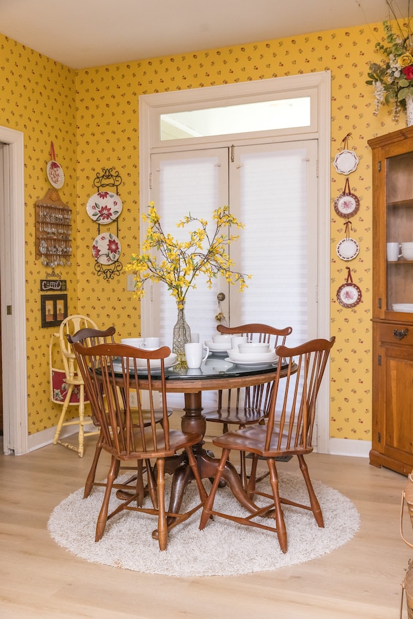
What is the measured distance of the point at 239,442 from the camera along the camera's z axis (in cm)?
259

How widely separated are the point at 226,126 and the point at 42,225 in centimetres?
153

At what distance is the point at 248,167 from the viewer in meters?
4.16

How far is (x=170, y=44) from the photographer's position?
411 centimetres

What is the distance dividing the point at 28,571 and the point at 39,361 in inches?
81.7

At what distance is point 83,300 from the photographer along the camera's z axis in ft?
15.4

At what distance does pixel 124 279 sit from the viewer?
14.9ft

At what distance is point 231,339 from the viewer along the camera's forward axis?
10.5 feet

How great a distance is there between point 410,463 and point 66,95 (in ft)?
11.9

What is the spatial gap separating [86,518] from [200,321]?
1822 millimetres

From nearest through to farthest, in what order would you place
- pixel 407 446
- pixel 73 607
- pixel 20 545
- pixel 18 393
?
1. pixel 73 607
2. pixel 20 545
3. pixel 407 446
4. pixel 18 393

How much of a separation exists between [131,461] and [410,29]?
3.27 m

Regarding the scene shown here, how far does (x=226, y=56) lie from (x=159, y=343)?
7.55ft

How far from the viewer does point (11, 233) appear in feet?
13.1

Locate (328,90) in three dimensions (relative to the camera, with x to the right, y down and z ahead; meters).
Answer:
(0.82, -1.47, 3.92)

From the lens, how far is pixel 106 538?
8.61ft

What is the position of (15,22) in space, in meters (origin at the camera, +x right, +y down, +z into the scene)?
(-1.22, -1.83, 3.73)

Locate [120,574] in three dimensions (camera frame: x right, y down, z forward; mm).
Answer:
(-341, 1059, 2324)

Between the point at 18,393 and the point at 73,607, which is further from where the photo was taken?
the point at 18,393

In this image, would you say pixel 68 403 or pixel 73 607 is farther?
pixel 68 403

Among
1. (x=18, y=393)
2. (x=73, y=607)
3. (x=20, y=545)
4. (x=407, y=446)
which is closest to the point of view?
(x=73, y=607)

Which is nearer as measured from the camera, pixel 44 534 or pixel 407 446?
pixel 44 534

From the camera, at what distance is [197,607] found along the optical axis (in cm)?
209
